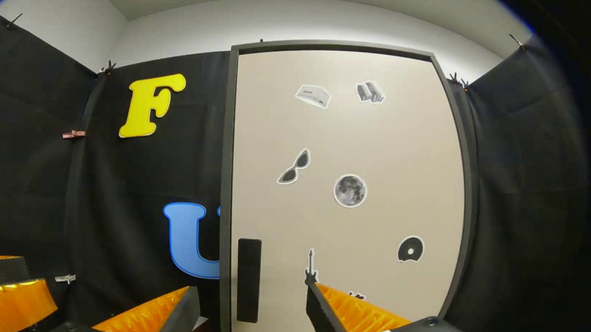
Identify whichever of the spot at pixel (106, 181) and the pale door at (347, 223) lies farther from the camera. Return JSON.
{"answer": "spot at pixel (106, 181)"}
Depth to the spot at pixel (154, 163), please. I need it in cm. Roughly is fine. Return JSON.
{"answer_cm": 69}
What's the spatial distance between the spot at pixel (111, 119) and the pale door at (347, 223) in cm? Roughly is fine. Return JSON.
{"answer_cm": 97}
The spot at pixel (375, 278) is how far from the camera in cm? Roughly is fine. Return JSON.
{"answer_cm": 27}
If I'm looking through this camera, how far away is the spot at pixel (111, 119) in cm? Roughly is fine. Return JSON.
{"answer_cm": 70}
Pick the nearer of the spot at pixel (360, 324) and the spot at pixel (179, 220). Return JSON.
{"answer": "spot at pixel (360, 324)"}
